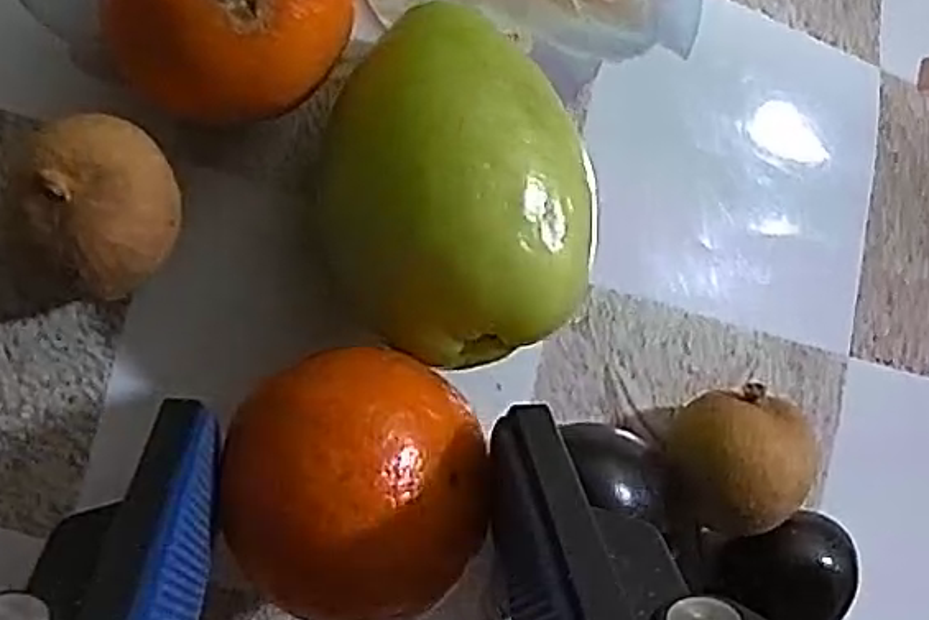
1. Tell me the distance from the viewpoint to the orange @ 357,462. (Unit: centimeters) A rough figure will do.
11
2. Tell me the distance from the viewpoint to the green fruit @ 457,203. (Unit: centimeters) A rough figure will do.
13
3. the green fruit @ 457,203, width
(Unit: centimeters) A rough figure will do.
4
